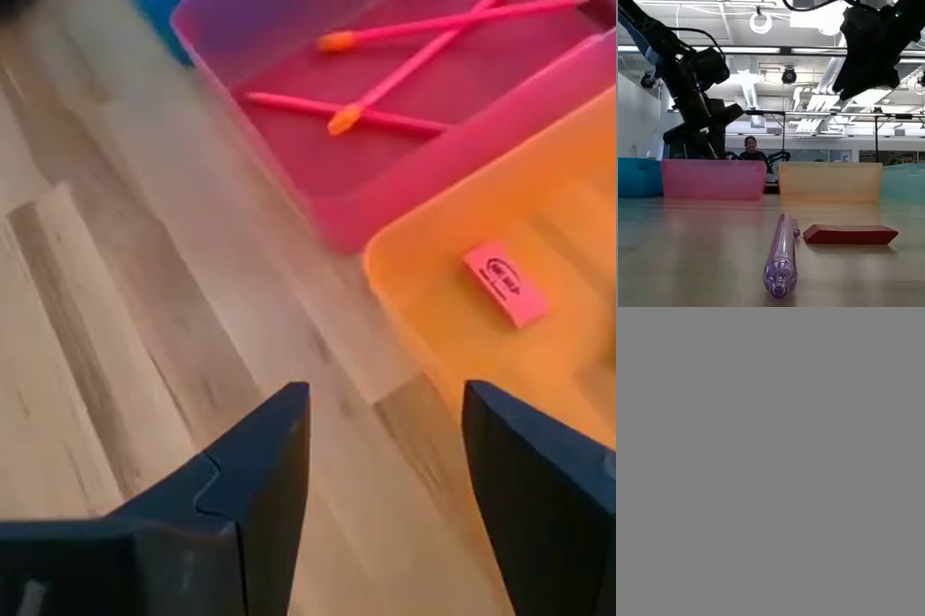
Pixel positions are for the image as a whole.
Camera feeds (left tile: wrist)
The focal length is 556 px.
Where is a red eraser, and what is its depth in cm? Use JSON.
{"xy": [505, 282], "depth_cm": 29.5}
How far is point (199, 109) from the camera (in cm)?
38.9
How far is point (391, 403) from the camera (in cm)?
28.6
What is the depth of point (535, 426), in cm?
8.3
